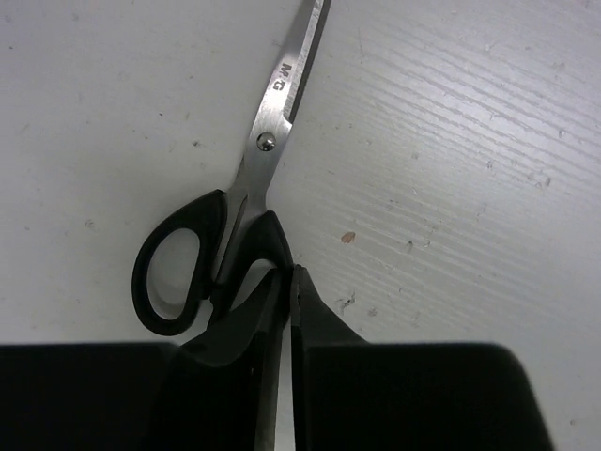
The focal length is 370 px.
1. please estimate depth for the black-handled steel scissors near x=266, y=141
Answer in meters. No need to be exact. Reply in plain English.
The estimated depth of the black-handled steel scissors near x=266, y=141 from the camera is 0.14 meters.
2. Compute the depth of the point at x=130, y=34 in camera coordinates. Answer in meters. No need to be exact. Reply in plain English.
Measured from the camera, the point at x=130, y=34 is 0.14 meters away.
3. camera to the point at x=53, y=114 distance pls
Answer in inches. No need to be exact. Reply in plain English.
The range from the camera to the point at x=53, y=114 is 6 inches.
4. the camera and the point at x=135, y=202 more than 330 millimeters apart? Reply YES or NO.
NO
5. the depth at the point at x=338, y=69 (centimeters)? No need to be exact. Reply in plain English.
From the lens, the point at x=338, y=69 is about 14 centimeters away.
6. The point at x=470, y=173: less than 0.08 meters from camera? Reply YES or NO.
NO
